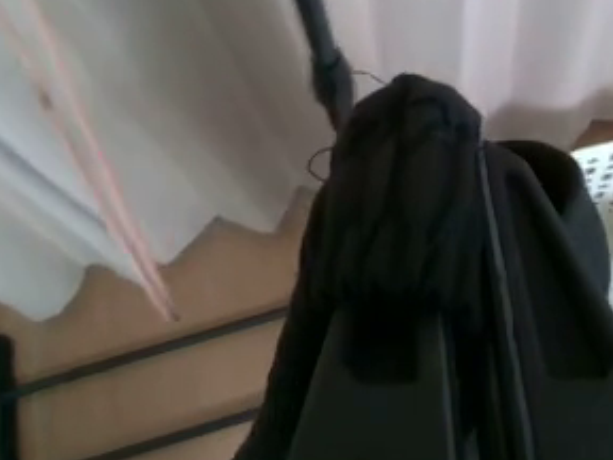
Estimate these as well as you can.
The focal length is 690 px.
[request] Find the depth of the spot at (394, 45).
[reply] 3.3 feet
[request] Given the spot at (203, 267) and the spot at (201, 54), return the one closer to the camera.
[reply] The spot at (201, 54)
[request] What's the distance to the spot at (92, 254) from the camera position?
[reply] 4.0 feet
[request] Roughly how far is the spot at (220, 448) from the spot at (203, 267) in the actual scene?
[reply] 1.1 feet
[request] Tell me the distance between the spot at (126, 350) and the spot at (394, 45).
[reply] 2.5 feet
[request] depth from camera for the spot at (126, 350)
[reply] 4.5 feet
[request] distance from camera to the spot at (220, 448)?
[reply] 4.2 feet
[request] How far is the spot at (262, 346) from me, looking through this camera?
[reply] 4.3 feet
